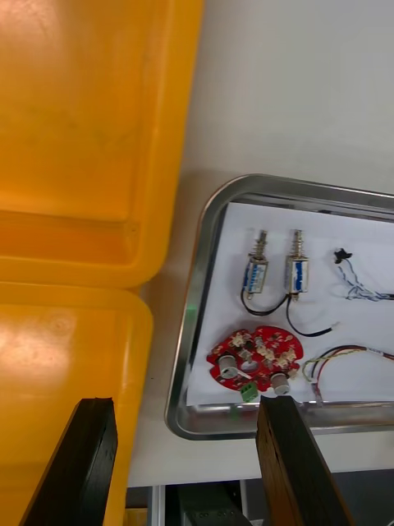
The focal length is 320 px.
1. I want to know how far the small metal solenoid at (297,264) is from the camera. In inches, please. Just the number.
10.6
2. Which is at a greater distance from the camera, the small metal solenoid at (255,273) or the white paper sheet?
white paper sheet
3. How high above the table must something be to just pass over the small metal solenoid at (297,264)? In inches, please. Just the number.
0.9
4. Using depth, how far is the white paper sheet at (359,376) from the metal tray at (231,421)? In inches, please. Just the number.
6.2
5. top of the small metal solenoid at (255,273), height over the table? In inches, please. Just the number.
0.7
